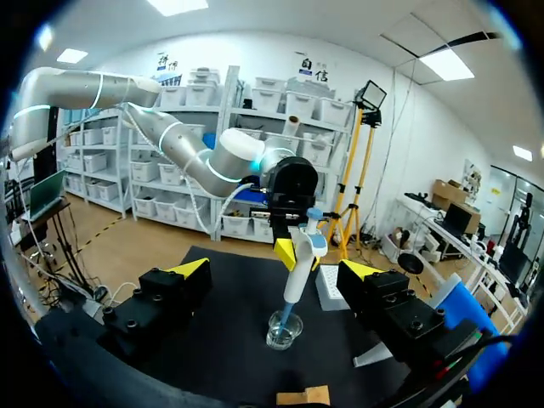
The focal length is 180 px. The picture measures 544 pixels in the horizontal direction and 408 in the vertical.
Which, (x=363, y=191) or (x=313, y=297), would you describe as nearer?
(x=313, y=297)

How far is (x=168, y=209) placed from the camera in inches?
67.46

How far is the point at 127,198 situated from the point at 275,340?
2620mm

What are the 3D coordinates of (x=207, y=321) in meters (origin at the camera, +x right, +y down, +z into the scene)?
(-0.156, 0.282, 0.320)

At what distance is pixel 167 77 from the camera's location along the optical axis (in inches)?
66.25

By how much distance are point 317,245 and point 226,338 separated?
1.032 ft

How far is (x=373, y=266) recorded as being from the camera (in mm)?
1804

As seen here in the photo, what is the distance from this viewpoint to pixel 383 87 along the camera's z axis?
1.77 meters

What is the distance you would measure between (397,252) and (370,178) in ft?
3.38

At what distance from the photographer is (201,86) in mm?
1385

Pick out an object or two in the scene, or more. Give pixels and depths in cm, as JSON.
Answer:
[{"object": "pipette", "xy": [302, 266], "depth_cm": 20.4}]

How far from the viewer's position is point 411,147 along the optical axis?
79.98 inches

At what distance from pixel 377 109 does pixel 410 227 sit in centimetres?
200.2

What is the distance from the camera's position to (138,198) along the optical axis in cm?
171.1

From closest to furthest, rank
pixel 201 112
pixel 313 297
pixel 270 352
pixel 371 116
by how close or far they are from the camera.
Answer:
1. pixel 270 352
2. pixel 313 297
3. pixel 371 116
4. pixel 201 112

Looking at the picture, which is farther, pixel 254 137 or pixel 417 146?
pixel 417 146

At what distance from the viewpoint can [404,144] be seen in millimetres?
2023

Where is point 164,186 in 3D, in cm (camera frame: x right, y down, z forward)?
(-121.5, -13.7, 168.7)
